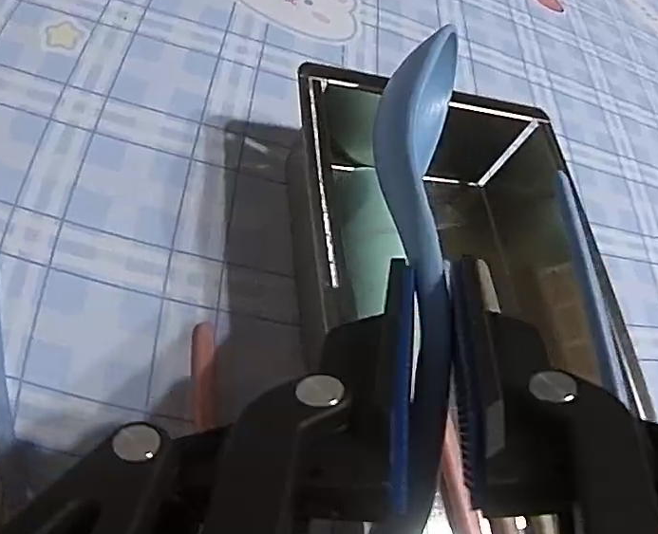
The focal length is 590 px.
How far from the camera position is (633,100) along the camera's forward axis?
312mm

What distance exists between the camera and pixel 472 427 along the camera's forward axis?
82 mm

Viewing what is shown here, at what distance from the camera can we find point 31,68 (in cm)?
18.0

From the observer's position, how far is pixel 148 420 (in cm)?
14.9

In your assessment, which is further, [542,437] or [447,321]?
[447,321]

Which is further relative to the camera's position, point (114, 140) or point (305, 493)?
point (114, 140)

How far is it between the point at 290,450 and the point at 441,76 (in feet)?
0.34

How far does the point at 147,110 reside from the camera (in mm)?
191

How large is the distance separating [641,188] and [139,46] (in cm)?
24.8

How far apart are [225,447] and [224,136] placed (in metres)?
0.14

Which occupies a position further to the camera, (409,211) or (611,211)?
(611,211)

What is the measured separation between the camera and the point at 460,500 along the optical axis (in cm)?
16.0

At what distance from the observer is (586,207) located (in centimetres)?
24.8

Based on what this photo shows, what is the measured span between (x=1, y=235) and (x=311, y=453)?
0.408ft

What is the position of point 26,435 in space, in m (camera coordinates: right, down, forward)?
(-0.079, 0.047, 0.134)

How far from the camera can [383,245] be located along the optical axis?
7.34 inches

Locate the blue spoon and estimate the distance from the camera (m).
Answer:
[419,134], 0.132 m

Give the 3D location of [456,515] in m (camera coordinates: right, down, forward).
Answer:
(0.034, 0.075, 0.159)

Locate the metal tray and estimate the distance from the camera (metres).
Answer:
[324, 191], 0.151 metres
